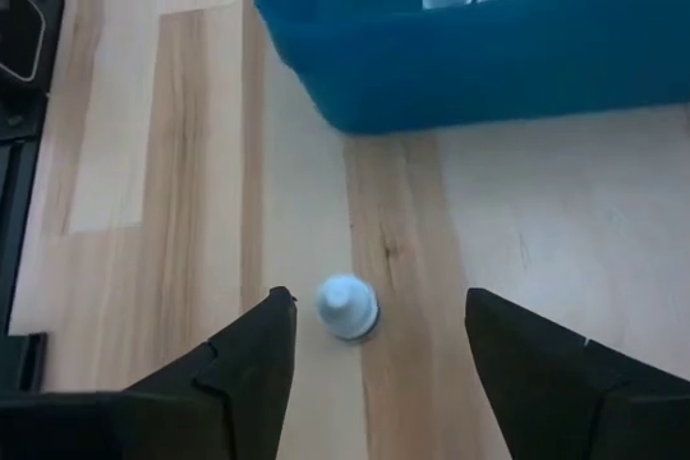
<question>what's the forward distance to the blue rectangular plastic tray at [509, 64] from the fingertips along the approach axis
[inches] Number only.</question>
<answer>1.6</answer>
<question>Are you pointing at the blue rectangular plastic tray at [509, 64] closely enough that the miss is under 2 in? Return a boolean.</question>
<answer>false</answer>
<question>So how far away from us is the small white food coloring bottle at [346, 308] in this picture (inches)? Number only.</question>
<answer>4.2</answer>
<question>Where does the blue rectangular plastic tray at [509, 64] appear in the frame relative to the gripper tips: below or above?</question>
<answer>above</answer>
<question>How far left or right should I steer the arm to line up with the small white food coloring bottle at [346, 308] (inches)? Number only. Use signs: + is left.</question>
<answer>0.4</answer>
